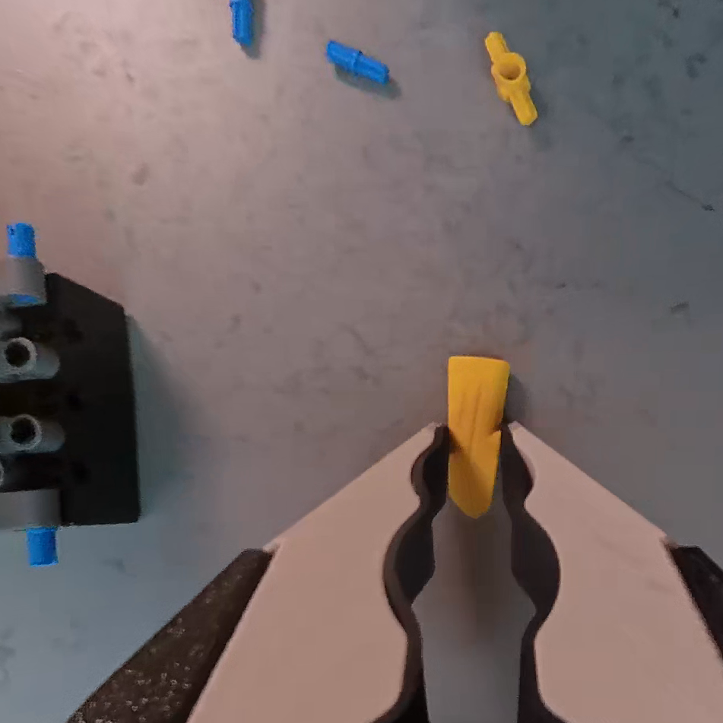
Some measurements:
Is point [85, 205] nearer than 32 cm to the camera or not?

Yes

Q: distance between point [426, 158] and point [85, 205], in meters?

0.091

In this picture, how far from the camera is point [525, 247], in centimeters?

16.2

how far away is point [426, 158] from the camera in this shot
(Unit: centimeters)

17.4

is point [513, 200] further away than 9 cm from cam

Yes

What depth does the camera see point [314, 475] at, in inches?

6.3

